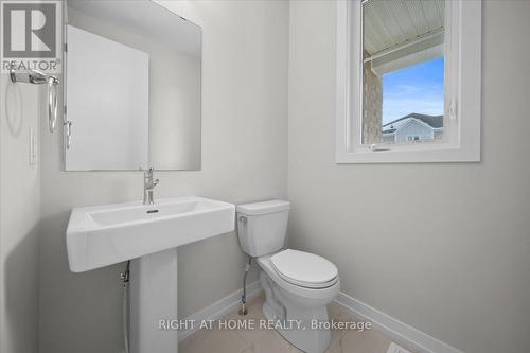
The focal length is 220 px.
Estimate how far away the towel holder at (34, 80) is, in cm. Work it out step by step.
Opposite edges: (9, 65), (56, 125)
True size ≈ 21.8 cm
Size in the image = sqrt((56 - 9)^2 + (125 - 65)^2) = 76 px
Depth = focal length * true size / size in the image = 220 * 21.8 / 76 = 63.1 cm
